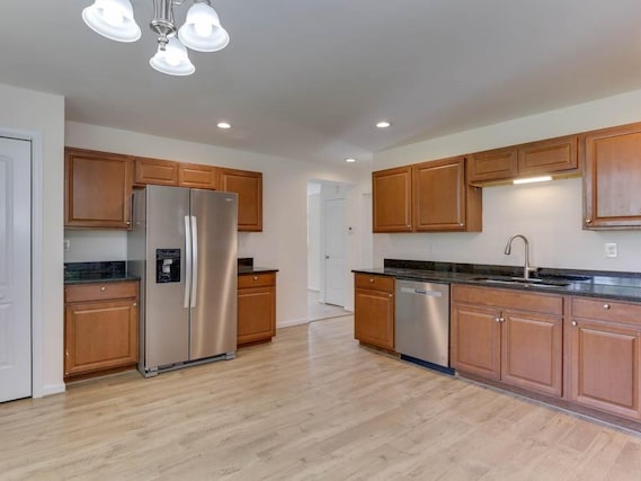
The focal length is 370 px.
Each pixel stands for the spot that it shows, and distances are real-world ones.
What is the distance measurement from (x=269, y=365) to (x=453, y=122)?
3.07m

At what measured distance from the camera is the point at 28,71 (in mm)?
2561

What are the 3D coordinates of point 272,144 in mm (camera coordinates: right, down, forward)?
(-610, -1194, 4597)

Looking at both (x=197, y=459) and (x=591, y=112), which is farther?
(x=591, y=112)

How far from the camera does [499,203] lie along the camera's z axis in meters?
3.84

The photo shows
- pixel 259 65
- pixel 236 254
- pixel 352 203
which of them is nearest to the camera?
pixel 259 65

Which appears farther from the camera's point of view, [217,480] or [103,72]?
[103,72]

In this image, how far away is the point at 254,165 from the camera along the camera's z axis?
5.03 metres

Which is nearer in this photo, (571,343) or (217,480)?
(217,480)

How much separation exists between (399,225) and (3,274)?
3.75 metres

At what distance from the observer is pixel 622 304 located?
8.27ft

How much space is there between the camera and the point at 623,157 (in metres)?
2.85

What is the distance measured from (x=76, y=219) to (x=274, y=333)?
8.13 feet

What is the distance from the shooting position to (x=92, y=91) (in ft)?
9.54

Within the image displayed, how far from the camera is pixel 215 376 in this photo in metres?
3.43

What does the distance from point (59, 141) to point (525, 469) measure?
158 inches

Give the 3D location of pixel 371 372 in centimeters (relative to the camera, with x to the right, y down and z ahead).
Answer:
(48, 127, 358)

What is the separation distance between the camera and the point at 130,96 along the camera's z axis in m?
3.00

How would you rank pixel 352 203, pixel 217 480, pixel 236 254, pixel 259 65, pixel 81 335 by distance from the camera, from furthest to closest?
1. pixel 352 203
2. pixel 236 254
3. pixel 81 335
4. pixel 259 65
5. pixel 217 480

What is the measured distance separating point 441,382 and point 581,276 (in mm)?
1510

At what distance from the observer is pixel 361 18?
2.00m

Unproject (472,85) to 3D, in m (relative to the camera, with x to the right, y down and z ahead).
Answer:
(1.15, -1.18, 2.86)

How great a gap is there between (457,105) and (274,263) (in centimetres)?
310
